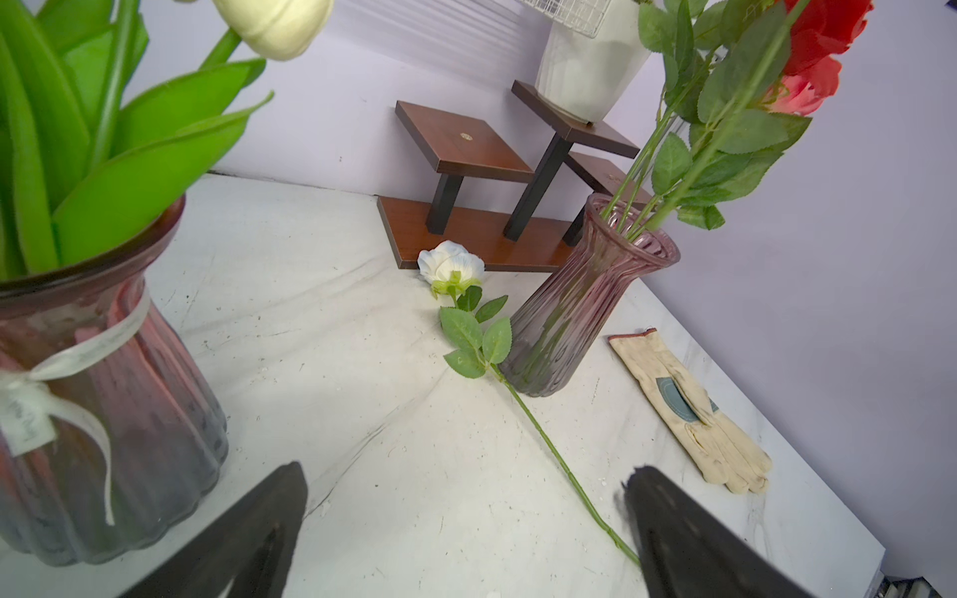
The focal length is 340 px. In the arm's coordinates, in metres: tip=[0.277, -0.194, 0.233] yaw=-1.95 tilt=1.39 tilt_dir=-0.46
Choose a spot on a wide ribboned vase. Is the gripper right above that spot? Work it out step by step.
Wide ribboned vase: pixel (103, 414)
Going straight down, the gripper lands: below the image
Error right in the image ≈ -0.132 m
Error up in the image ≈ 0.038 m
Image right, in the arm's axes = (cos(yaw), sin(yaw)) = (cos(-1.95), sin(-1.95)) = (-0.370, -0.929)
Image up, in the arm's axes = (-sin(yaw), cos(yaw)) = (0.929, -0.370)
Move = error right * image right + error up * image up = -0.132 * (-0.370, -0.929) + 0.038 * (0.929, -0.370) = (0.084, 0.109) m
New position = tip + move = (0.277, -0.194) + (0.084, 0.109) = (0.361, -0.085) m
Length of the move = sqrt(0.084^2 + 0.109^2) = 0.138 m
Lined up (within 0.02 m)? 0.138 >= 0.02, so no
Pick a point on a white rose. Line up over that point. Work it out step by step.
White rose: pixel (449, 262)
Going straight down, the gripper lands: below the image
Error right in the image ≈ 0.030 m
Error up in the image ≈ 0.334 m
Image right, in the arm's axes = (cos(yaw), sin(yaw)) = (cos(-1.95), sin(-1.95)) = (-0.370, -0.929)
Image up, in the arm's axes = (-sin(yaw), cos(yaw)) = (0.929, -0.370)
Move = error right * image right + error up * image up = 0.030 * (-0.370, -0.929) + 0.334 * (0.929, -0.370) = (0.299, -0.151) m
New position = tip + move = (0.277, -0.194) + (0.299, -0.151) = (0.576, -0.345) m
Length of the move = sqrt(0.299^2 + (-0.151)^2) = 0.335 m
Lined up before the move (within 0.02 m)? 0.335 >= 0.02, so no
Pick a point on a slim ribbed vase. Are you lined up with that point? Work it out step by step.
Slim ribbed vase: pixel (579, 310)
Going straight down, the gripper lands: below the image
Error right in the image ≈ 0.148 m
Error up in the image ≈ 0.214 m
Image right, in the arm's axes = (cos(yaw), sin(yaw)) = (cos(-1.95), sin(-1.95)) = (-0.370, -0.929)
Image up, in the arm's axes = (-sin(yaw), cos(yaw)) = (0.929, -0.370)
Move = error right * image right + error up * image up = 0.148 * (-0.370, -0.929) + 0.214 * (0.929, -0.370) = (0.144, -0.217) m
New position = tip + move = (0.277, -0.194) + (0.144, -0.217) = (0.421, -0.411) m
Length of the move = sqrt(0.144^2 + (-0.217)^2) = 0.260 m
Lined up (within 0.02 m)? 0.260 >= 0.02, so no
